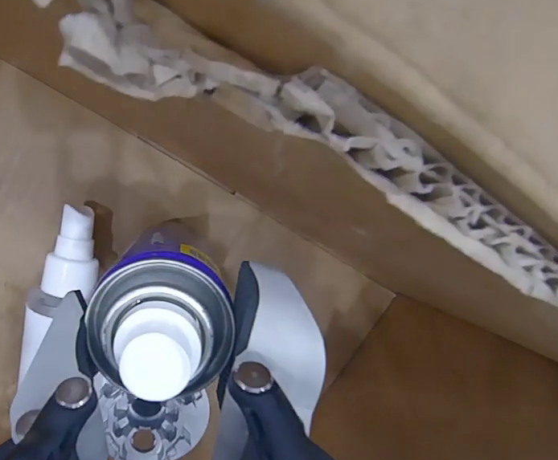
The camera's distance to the aerosol can near x=156, y=335 comes out to 8.5 cm.
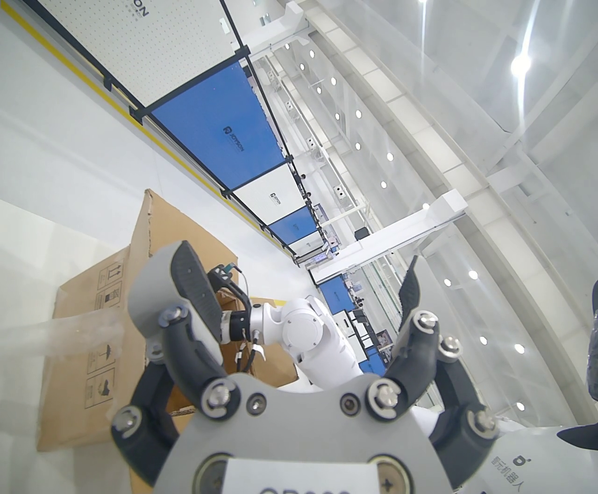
The camera's distance to the box near x=94, y=299 comes out to 30.0 cm.
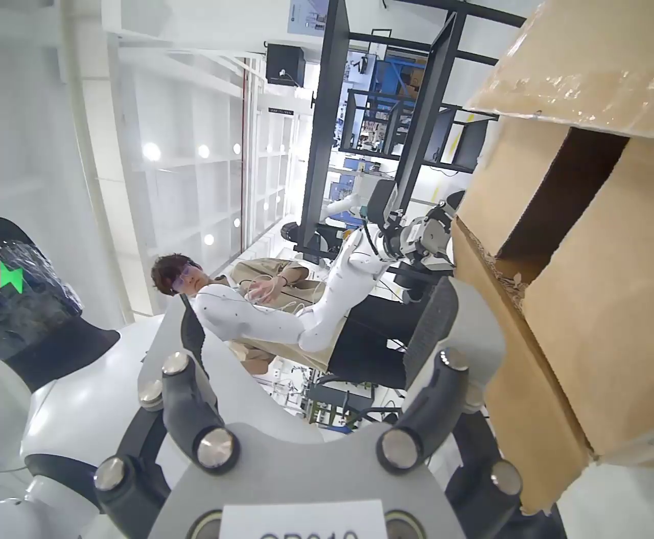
The camera's distance to the box near x=587, y=287 comes out to 12.5 cm.
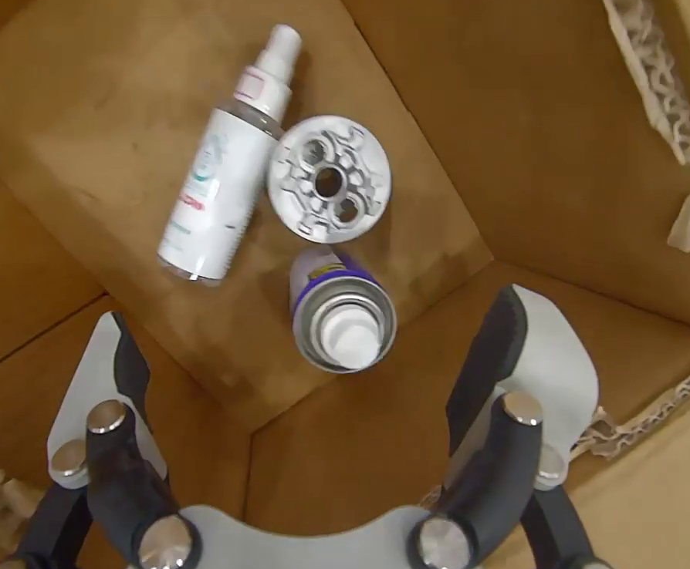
The camera's distance to the pale grey disc near x=331, y=179 comes out to 19.6 cm.
